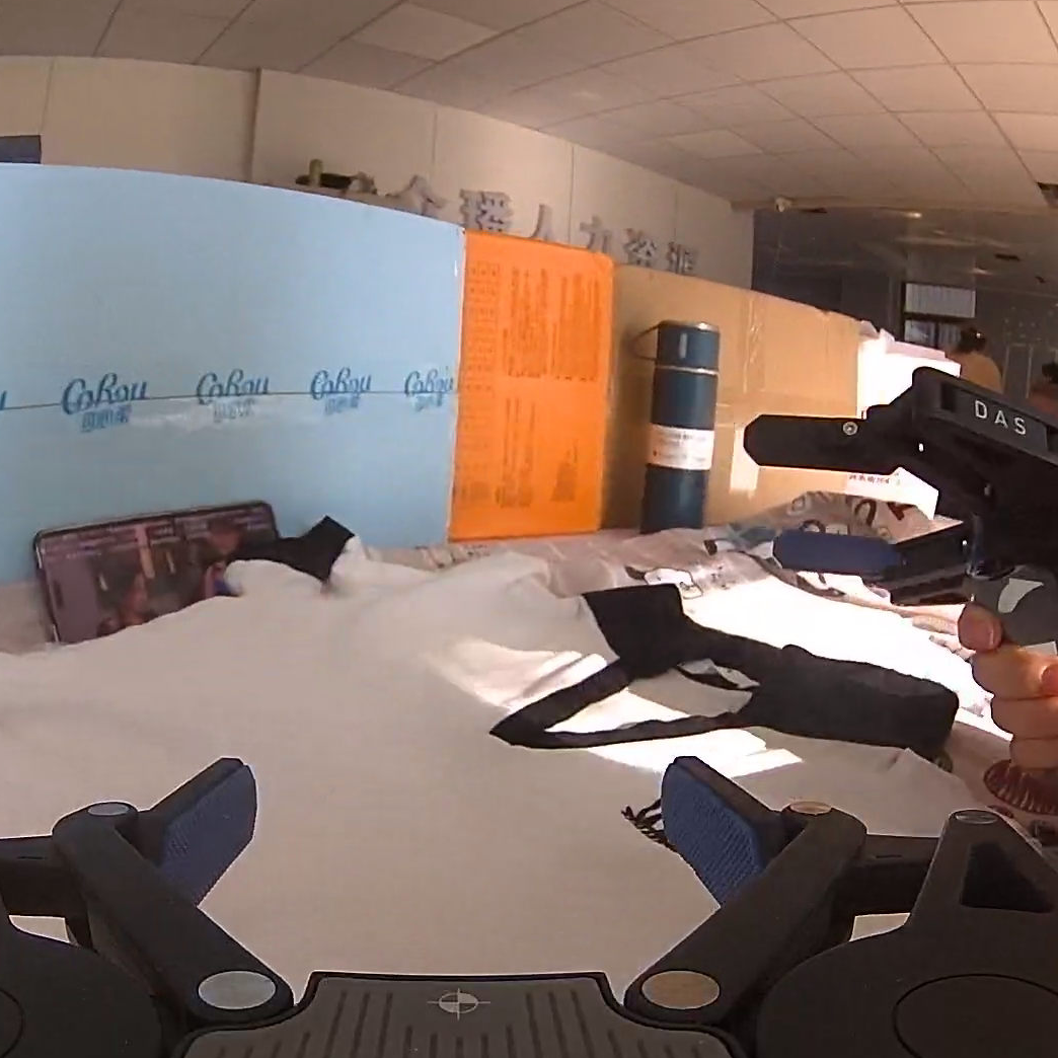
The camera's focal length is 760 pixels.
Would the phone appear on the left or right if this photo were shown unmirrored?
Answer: Left
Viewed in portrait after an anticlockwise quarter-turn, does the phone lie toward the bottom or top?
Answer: Bottom
